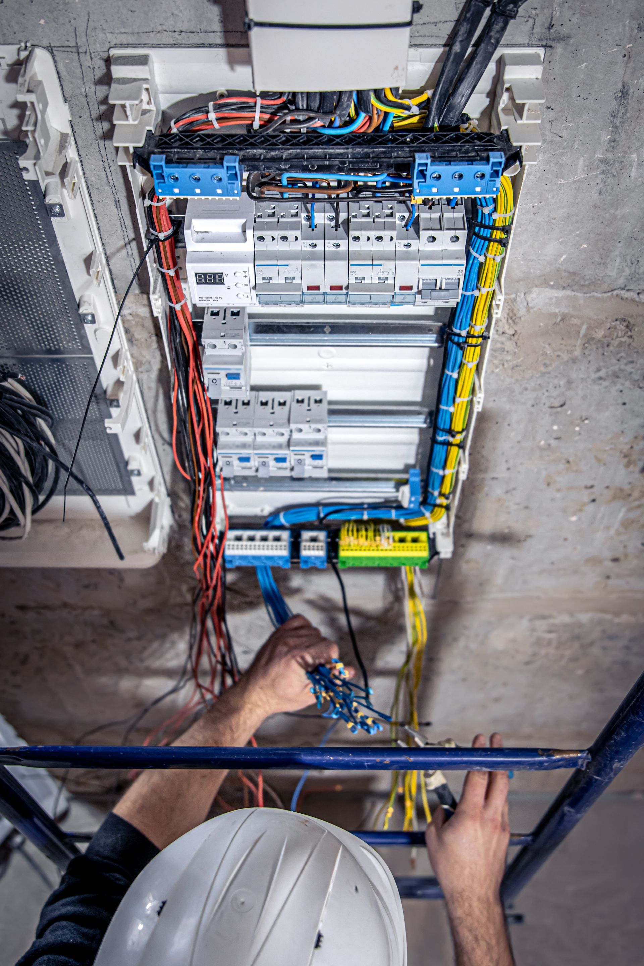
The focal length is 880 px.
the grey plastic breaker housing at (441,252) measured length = 84 millimetres
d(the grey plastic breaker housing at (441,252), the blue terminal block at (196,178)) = 198 millimetres
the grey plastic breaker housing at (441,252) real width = 37 millimetres
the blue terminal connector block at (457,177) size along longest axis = 67 millimetres
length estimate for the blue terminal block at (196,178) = 66 millimetres
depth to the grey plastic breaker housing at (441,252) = 693 millimetres
